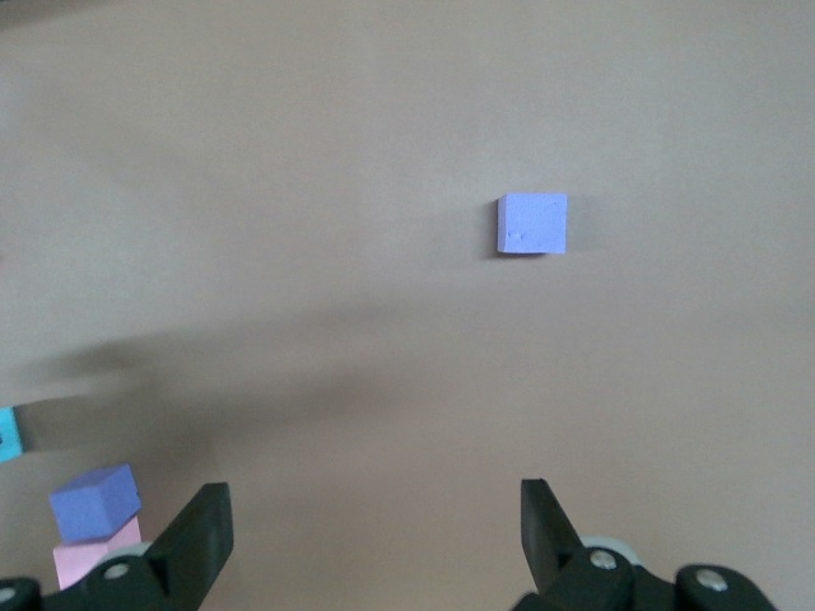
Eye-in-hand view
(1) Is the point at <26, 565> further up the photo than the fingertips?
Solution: No.
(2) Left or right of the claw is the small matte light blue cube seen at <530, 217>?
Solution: Right.
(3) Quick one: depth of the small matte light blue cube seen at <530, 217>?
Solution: Around 49.1 centimetres.
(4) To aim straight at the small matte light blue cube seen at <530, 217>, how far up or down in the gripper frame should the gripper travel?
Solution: 11.1 centimetres up.
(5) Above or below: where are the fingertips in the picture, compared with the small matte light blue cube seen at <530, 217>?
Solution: Below.
